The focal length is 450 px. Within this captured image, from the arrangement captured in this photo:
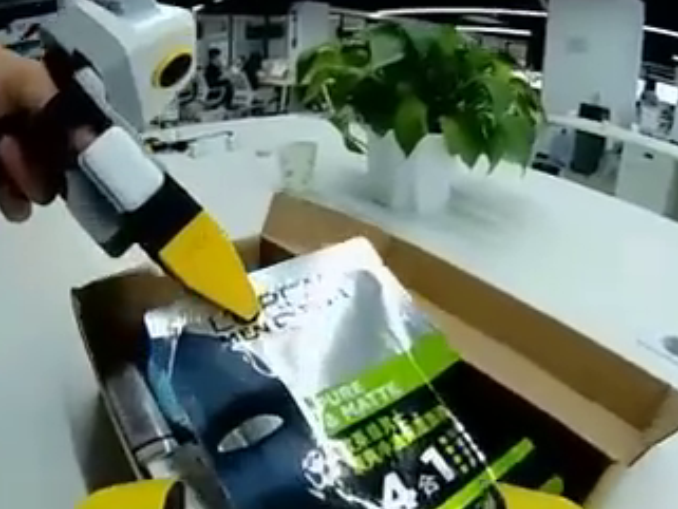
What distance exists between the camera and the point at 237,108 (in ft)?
19.34

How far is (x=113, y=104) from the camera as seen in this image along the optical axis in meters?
0.19

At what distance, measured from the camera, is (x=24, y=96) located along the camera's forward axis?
15.7cm

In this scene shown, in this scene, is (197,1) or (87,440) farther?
(197,1)

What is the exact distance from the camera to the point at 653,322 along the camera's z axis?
1.350 feet

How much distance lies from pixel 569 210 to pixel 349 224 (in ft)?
1.86

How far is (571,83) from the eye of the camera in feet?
15.48

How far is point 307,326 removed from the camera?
189 millimetres

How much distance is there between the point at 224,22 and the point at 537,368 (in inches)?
263.56

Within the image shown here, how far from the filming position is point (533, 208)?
2.492ft

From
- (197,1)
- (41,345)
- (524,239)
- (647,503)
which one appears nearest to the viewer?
(647,503)

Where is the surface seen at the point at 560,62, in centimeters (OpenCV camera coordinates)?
(277.1, -243.7, 474.4)

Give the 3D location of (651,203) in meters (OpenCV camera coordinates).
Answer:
(2.122, -0.372, 2.491)

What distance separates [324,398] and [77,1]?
22.2 cm

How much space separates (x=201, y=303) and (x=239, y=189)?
0.62 metres

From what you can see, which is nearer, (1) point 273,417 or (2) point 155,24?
(1) point 273,417

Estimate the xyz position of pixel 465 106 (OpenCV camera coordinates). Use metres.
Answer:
(0.177, -0.207, 0.584)

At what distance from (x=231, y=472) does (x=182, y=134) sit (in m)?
1.33

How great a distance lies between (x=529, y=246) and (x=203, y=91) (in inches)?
244.76

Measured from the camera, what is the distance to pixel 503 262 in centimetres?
53.5

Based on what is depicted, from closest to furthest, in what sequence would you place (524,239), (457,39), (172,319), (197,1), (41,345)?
1. (172,319)
2. (41,345)
3. (457,39)
4. (524,239)
5. (197,1)

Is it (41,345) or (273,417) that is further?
(41,345)

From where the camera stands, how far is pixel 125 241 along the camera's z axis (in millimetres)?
183
